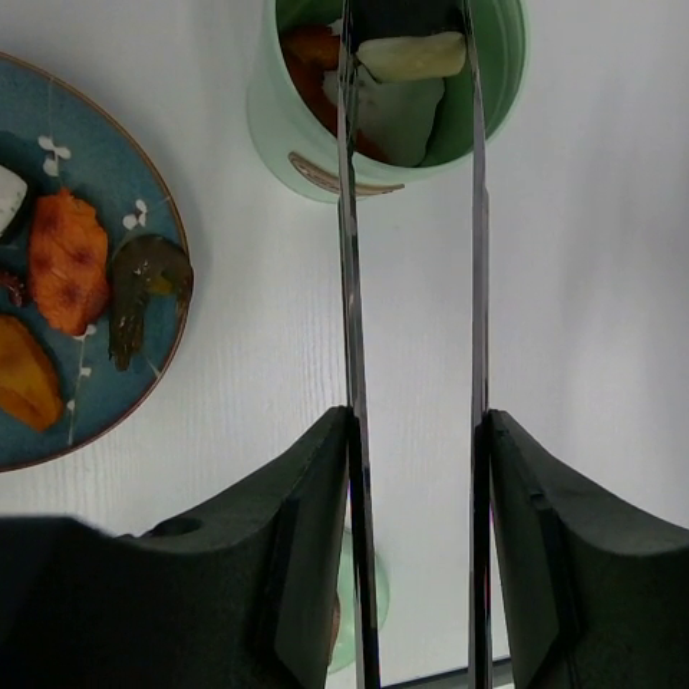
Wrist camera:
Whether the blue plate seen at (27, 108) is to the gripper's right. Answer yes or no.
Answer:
No.
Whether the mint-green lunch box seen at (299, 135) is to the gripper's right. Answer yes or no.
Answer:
No.
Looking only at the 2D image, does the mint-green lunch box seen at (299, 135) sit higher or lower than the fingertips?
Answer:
Higher.
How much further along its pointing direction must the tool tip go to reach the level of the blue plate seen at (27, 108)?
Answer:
19.1 centimeters.
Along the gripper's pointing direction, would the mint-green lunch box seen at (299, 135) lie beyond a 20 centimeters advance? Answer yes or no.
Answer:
No.
